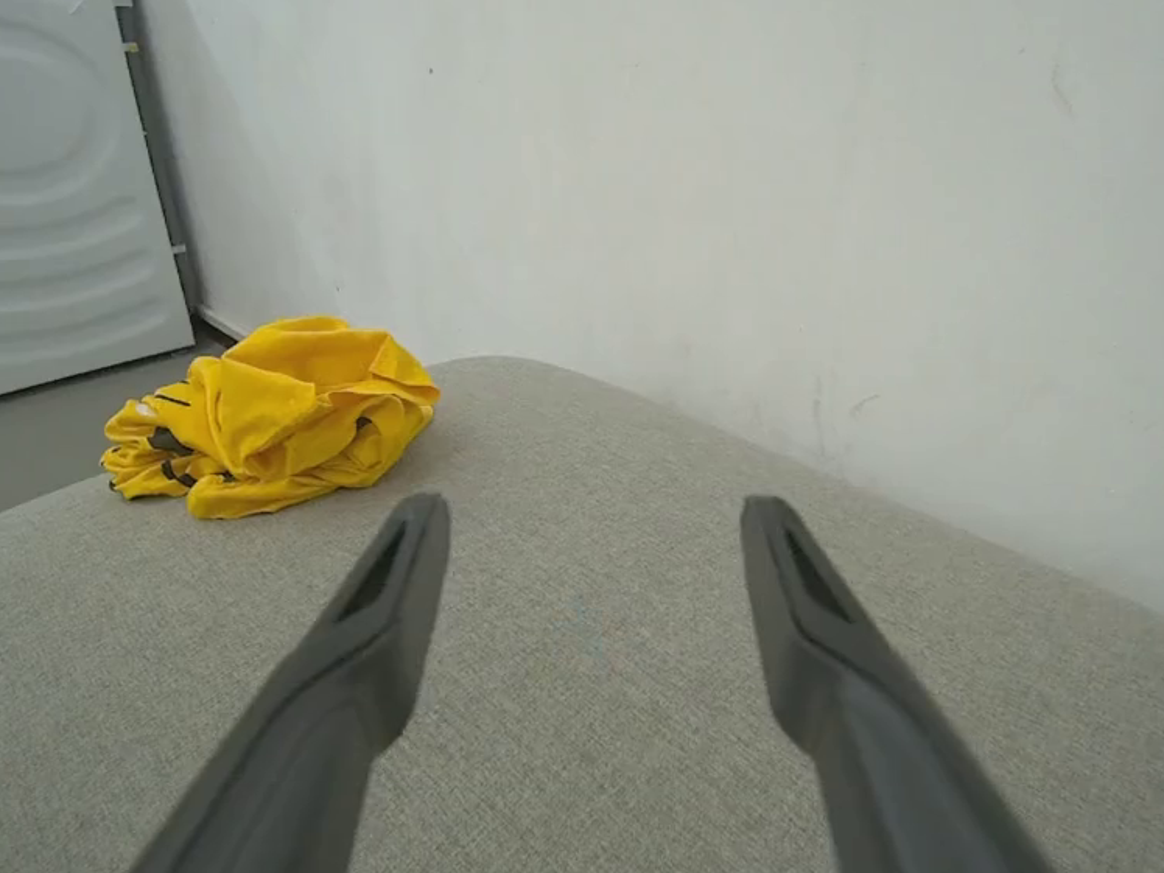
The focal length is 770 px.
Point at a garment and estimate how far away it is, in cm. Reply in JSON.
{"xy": [294, 416], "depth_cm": 39.2}
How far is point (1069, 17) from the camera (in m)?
0.42
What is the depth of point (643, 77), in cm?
64.6
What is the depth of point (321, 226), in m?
1.19
